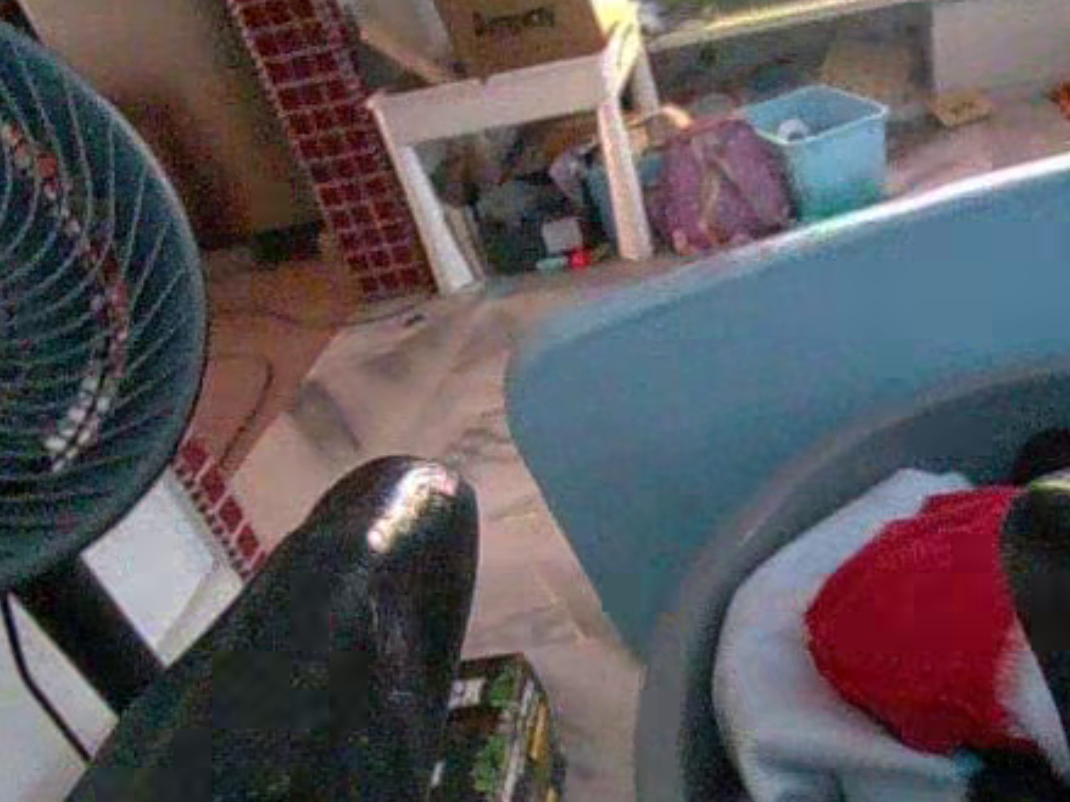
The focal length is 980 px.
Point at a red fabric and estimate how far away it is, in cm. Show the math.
Position in the image: (910, 625)
Edges: (910, 519), (915, 746)
Apparent size = √((915 - 910)² + (746 - 519)²) = 227 px
Actual size ≈ 6.2 cm
Depth = focal length × actual size / apparent size = 980 × 6.2 / 227 = 26.8 cm
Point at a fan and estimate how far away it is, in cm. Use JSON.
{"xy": [49, 254], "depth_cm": 45.1}
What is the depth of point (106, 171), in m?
0.45
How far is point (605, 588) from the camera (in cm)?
43.8
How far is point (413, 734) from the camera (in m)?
0.08
